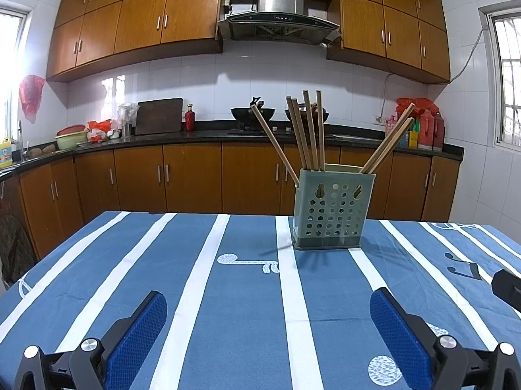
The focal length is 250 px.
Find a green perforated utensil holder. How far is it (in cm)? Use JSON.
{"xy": [332, 198], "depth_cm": 39.7}
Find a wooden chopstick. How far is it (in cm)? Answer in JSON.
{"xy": [312, 136], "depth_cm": 32.9}
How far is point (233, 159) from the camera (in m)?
1.465
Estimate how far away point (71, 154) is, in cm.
129.0
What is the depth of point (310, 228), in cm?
41.8
